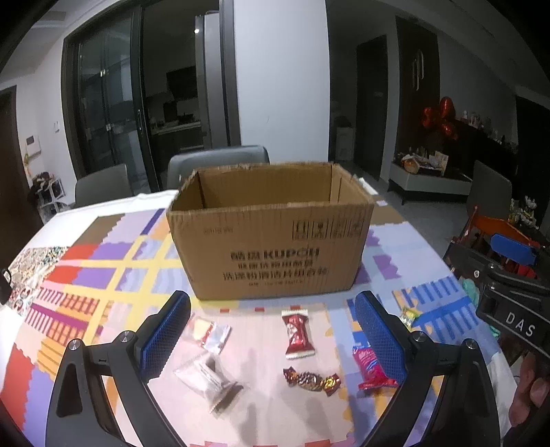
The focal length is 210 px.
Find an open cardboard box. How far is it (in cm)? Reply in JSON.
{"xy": [272, 237], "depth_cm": 22.4}
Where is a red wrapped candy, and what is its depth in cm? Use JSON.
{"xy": [297, 335], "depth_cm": 22.5}
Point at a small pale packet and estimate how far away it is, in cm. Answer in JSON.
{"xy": [211, 332], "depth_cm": 23.9}
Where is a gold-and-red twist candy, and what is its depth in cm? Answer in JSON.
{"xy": [311, 380], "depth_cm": 17.9}
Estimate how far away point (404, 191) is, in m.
1.971
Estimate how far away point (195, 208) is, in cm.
30.1
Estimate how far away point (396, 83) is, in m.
1.617
